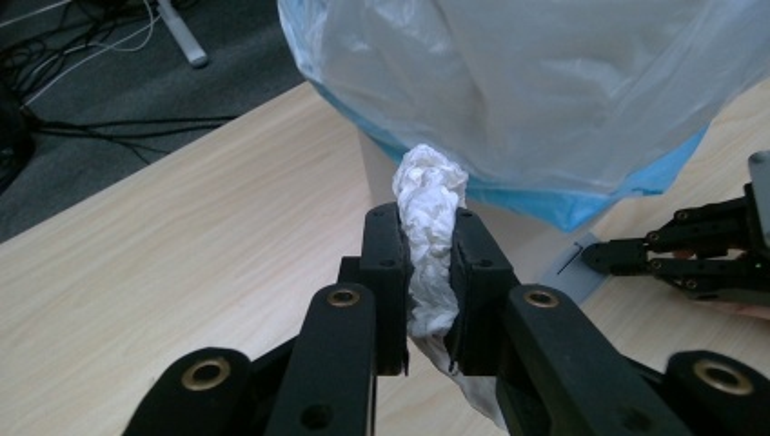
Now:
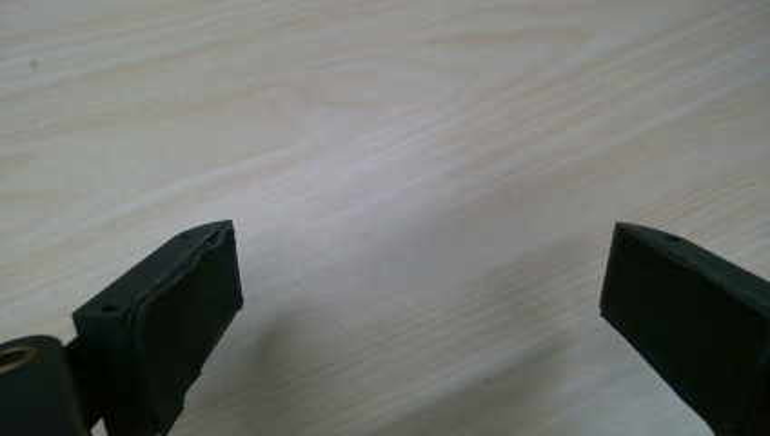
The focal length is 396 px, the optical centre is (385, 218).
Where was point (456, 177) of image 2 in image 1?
out of view
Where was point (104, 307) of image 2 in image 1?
on the gripper
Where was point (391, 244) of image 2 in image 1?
out of view
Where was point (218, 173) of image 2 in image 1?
out of view
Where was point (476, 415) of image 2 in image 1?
out of view
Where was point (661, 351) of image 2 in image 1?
on the gripper
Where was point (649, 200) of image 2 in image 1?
out of view
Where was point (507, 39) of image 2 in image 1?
[429, 401]
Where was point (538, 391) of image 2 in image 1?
out of view
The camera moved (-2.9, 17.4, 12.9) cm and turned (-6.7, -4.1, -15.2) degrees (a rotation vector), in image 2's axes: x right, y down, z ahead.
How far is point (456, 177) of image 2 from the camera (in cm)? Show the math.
In image 1: out of view, so can't triangulate
Depth by eye ~ 13.0 cm
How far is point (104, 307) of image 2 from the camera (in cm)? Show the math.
In image 1: it moves with the camera, so can't triangulate
Depth by eye ~ 5.9 cm
